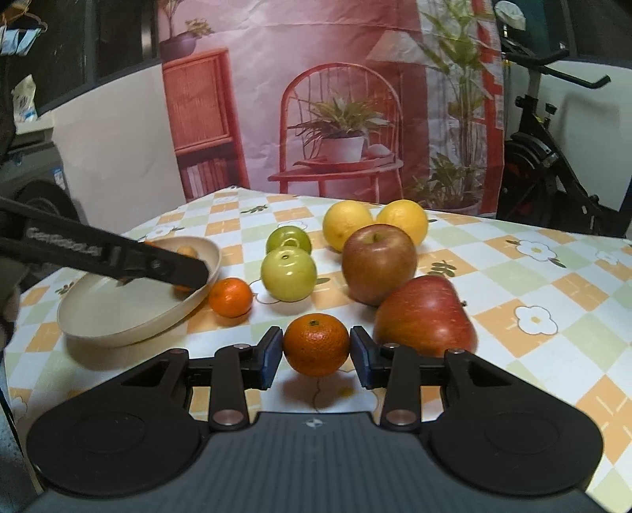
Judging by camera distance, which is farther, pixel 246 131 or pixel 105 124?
pixel 105 124

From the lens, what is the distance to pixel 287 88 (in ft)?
2.58

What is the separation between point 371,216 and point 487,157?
103.4 centimetres

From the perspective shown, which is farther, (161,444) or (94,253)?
(94,253)

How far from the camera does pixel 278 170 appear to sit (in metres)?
0.90

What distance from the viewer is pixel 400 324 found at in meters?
0.15

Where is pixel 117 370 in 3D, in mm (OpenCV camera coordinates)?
(-158, 89, 187)

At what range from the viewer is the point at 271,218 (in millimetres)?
453

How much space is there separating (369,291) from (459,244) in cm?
17.1

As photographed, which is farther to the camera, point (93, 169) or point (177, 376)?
point (93, 169)

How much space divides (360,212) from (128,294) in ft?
0.89

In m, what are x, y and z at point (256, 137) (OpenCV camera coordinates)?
(-0.176, -0.373, 0.835)

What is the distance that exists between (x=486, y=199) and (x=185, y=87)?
1.22 metres

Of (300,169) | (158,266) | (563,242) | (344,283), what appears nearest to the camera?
(158,266)

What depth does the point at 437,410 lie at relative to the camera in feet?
0.45

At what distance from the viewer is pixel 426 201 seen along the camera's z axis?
1.06 meters

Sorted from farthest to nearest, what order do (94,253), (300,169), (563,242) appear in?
(300,169)
(563,242)
(94,253)

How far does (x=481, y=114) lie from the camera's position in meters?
0.93

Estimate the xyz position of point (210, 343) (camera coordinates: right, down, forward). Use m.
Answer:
(-0.081, 0.065, 0.215)

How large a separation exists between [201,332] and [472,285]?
0.800ft

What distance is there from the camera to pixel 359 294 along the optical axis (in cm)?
22.7

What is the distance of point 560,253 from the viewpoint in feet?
0.89

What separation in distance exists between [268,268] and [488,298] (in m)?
0.19
